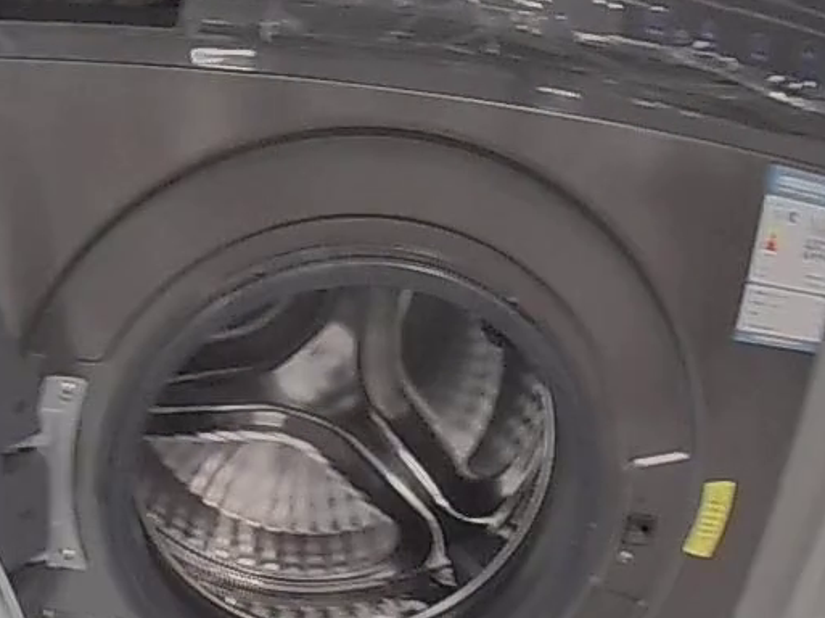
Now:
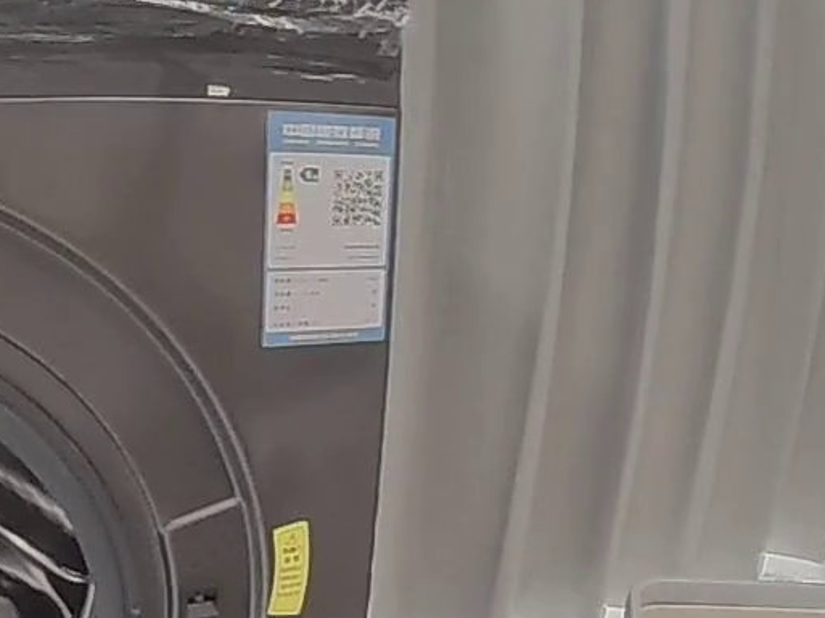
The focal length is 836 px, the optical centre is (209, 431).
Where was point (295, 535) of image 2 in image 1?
[721, 492]
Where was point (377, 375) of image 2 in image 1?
[805, 380]
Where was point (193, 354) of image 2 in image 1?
[685, 334]
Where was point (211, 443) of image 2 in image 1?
[680, 405]
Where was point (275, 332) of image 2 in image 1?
[744, 330]
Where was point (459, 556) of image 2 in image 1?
[757, 574]
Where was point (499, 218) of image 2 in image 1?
out of view
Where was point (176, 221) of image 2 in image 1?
[695, 233]
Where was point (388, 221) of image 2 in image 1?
out of view
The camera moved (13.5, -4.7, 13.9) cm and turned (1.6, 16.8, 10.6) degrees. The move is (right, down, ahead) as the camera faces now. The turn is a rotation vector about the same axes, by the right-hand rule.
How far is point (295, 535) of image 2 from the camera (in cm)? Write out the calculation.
Match in image 1: (721, 492)
Lens distortion: too large to triangulate
Depth by eye: about 42.9 cm
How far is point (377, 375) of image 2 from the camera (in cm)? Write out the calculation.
Match in image 1: (805, 380)
Lens distortion: too large to triangulate
Depth by eye: about 41.5 cm
